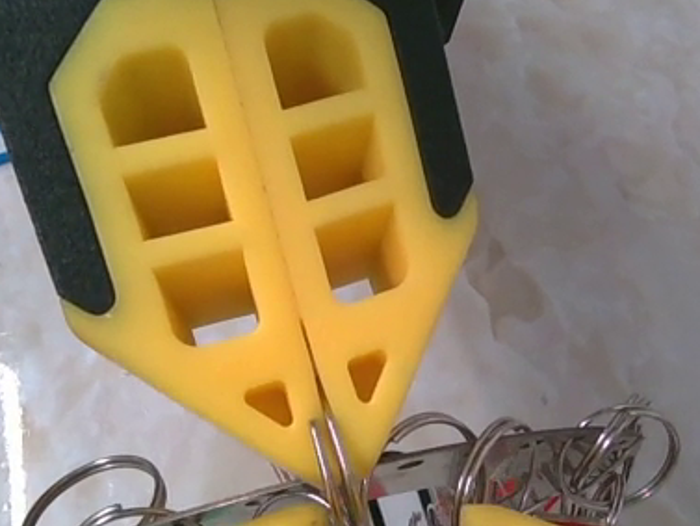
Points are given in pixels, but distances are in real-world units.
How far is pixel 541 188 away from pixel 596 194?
0.025 m

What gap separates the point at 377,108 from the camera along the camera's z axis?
90mm

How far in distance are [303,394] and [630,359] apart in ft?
0.755

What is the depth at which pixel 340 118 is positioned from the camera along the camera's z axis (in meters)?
0.089

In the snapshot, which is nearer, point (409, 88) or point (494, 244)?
point (409, 88)

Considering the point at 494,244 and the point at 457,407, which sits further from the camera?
the point at 494,244

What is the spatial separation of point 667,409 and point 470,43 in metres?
0.202

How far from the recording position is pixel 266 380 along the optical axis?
8.9 centimetres

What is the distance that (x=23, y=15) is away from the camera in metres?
0.083

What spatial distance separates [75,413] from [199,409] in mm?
209

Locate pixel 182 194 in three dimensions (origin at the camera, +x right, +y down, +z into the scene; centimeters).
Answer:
(-2.0, -0.8, 9.1)

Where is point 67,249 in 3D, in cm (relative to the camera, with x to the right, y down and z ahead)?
(-3.2, -0.1, 8.5)

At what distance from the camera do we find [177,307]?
3.77 inches

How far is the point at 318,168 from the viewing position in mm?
96

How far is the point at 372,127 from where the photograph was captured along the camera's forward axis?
3.60 inches

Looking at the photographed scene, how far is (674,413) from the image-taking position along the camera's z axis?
0.275 m

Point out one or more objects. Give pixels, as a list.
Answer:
- keyring (541, 463)

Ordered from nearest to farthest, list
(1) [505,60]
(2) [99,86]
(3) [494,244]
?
(2) [99,86] < (3) [494,244] < (1) [505,60]
